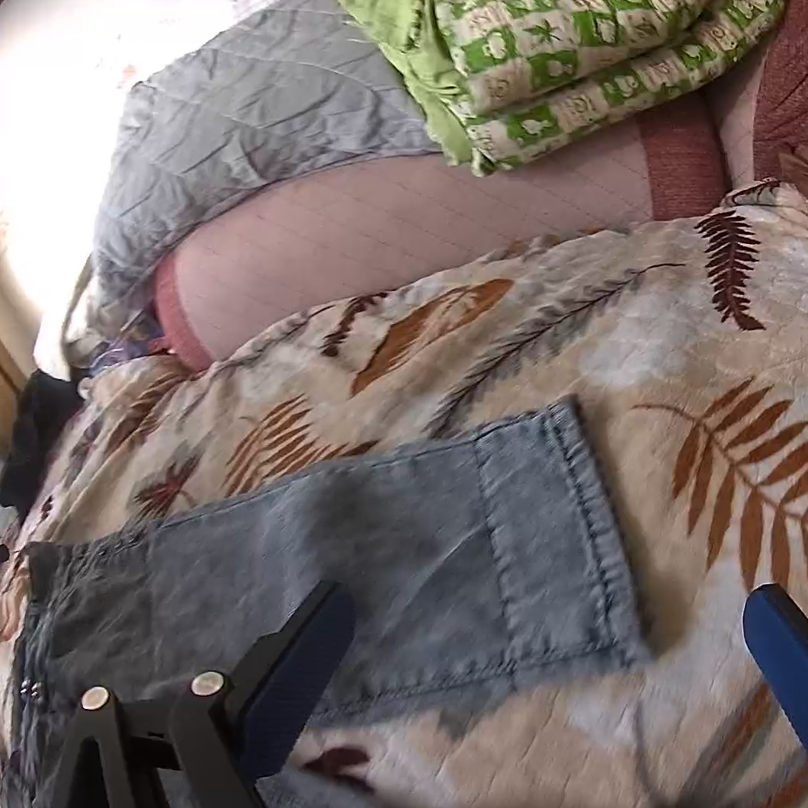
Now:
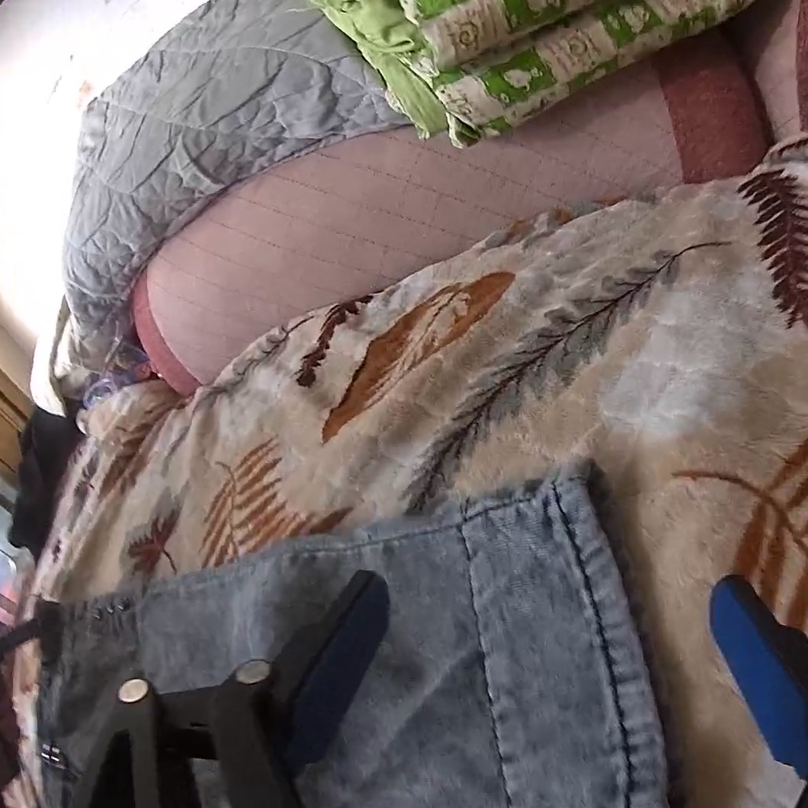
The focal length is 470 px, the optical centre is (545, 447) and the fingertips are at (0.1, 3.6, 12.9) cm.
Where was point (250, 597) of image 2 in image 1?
[286, 504]
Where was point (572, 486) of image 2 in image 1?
[562, 407]
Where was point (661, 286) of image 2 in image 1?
[628, 292]
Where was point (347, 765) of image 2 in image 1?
[370, 625]
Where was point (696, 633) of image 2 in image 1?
[650, 505]
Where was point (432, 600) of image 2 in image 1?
[450, 496]
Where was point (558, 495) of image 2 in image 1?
[552, 413]
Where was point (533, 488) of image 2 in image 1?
[533, 412]
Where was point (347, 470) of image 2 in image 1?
[376, 412]
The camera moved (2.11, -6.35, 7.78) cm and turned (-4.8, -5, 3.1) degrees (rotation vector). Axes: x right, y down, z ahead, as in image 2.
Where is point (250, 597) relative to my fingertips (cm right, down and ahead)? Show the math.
Same point in image 1: (286, 504)
Lens distortion: too large to triangulate
Estimated depth ≈ 22.3 cm
Right of the camera ≈ -17.2 cm
Down from the camera ≈ 8.7 cm
From the fingertips = (right, down, depth) - fingertips = (-17.2, 8.7, 22.3) - (0.1, 3.6, 12.9) = (-17.3, 5.1, 9.4) cm
Between the fingers? no
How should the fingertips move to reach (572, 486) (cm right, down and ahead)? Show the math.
Same point in image 1: (562, 407)
Lens distortion: small
Without the rotation = (562, 407) rotated by (4.8, 5, -3.1) degrees = (600, 365)
Disparity in y = 365 - 486 = -121 px
Pixels from centre = 365 - 447 = -82 px
Depth = (focal length · move down - pixels from centre · move ahead) / disparity = (470 · (-6.35) - (-82) · 7.78) / (-121) = (-2984.5 - (-637.96)) / (-121) = -2346.54 / (-121) = 19.4 cm
Right of the camera = (x - centre x) · depth / focal length = (572 - 545) · 19.4 / 470 = 1.1 cm
Down from the camera = (y - centre y) · depth / focal length = (486 - 447) · 19.4 / 470 = 1.6 cm
From the fingertips = (right, down, depth) - fingertips = (1.1, 1.6, 19.4) - (0.1, 3.6, 12.9) = (1.0, -2.0, 6.5) cm
Between the fingers? no
